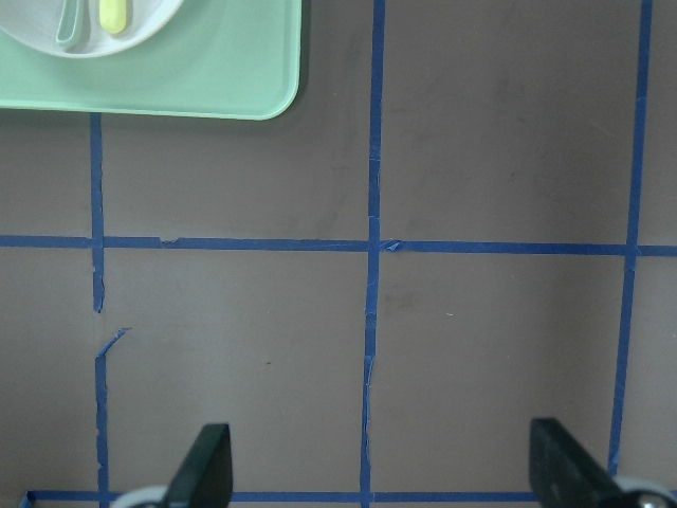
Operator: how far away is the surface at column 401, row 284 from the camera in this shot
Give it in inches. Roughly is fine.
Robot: 17 in
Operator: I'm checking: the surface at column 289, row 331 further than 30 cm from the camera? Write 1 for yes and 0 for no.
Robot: 1
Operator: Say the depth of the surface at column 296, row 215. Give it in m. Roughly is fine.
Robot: 0.43 m
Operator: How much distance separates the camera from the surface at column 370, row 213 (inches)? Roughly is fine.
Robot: 17 in
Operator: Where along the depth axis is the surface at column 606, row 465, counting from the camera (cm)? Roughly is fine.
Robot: 46 cm
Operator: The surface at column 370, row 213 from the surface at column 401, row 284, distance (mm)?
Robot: 69 mm
